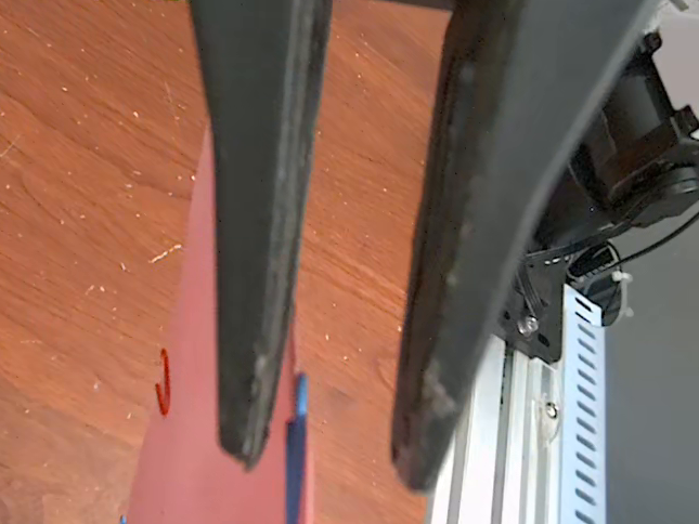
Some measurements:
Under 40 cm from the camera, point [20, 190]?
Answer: yes
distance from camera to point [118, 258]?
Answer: From where the picture was taken, point [118, 258] is about 32.4 cm away.
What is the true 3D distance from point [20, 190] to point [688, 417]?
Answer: As the crow flies, point [20, 190] to point [688, 417] is 47.0 cm.
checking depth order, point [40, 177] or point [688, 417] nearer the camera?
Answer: Point [40, 177] and point [688, 417] differ in depth, and the closer of them is point [40, 177].
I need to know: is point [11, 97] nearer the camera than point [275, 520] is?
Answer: no
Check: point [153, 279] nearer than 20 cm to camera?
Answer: no
